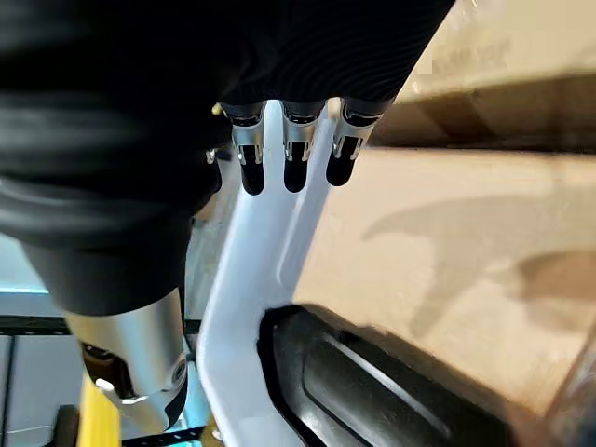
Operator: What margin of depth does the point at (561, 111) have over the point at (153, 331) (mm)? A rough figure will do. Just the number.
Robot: 92
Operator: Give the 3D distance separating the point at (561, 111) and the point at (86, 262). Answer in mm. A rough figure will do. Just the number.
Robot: 239
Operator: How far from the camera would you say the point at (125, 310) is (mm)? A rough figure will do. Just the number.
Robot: 68
